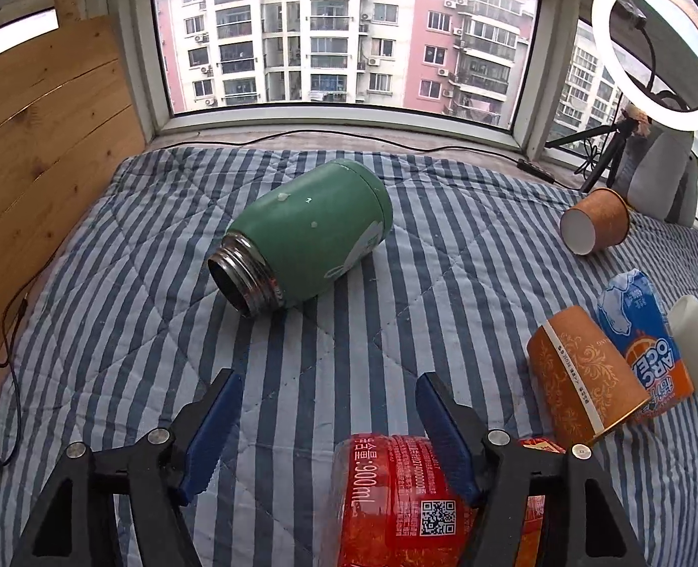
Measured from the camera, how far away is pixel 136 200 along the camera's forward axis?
0.961ft

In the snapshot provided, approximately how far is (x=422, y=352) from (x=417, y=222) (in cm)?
13.6

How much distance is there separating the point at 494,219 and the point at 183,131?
1.703 ft

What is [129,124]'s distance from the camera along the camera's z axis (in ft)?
1.206

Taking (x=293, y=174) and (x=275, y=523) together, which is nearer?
(x=275, y=523)

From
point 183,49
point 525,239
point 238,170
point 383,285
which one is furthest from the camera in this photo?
point 183,49

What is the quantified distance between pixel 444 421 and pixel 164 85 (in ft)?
2.071

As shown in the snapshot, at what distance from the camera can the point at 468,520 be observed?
0.066m

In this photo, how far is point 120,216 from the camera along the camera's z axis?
0.274 m

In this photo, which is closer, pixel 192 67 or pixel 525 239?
pixel 525 239

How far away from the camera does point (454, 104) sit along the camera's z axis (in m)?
0.474

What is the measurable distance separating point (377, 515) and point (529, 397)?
16.1cm

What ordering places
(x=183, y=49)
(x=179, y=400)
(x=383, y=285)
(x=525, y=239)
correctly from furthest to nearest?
(x=183, y=49) > (x=525, y=239) > (x=383, y=285) > (x=179, y=400)

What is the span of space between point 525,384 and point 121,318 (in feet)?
1.008

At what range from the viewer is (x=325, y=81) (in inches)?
17.87

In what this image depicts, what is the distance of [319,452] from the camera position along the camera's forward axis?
0.153m

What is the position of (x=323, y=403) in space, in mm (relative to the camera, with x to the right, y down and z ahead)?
(-14, 71, 173)

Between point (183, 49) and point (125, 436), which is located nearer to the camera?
point (125, 436)

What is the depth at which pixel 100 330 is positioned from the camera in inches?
7.24

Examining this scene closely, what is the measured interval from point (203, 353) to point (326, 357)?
82mm

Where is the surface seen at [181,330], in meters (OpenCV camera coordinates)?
(-0.117, 0.033, 0.193)

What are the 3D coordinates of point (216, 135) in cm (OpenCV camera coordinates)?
(-21.6, -24.8, 43.8)

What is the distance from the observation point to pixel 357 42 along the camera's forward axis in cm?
39.5
